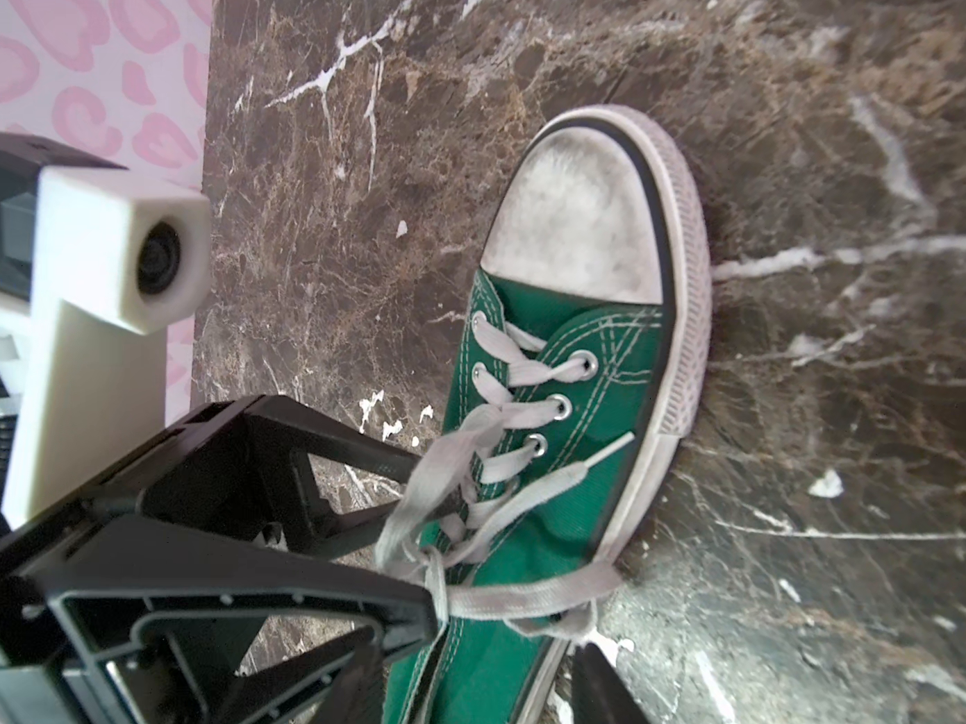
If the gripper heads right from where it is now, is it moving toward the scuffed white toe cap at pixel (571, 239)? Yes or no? yes
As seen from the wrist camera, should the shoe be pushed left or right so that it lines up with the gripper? left
